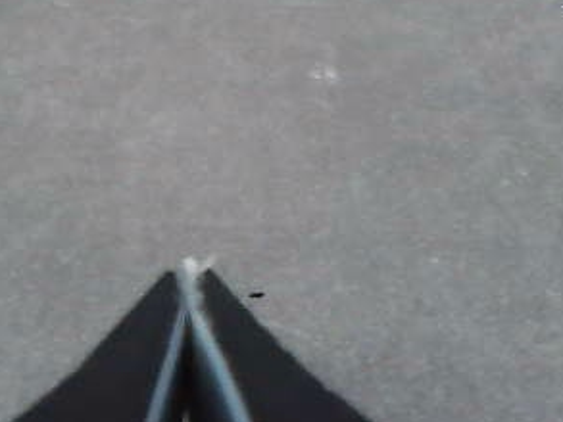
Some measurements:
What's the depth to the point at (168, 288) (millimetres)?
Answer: approximately 121 mm
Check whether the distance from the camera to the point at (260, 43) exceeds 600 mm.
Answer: no
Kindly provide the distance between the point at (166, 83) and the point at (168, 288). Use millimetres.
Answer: approximately 283 mm
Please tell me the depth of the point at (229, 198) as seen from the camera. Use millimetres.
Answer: approximately 334 mm
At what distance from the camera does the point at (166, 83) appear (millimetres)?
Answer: approximately 393 mm
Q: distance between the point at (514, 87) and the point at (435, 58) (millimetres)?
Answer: approximately 40 mm
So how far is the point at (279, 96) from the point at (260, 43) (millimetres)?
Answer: approximately 52 mm
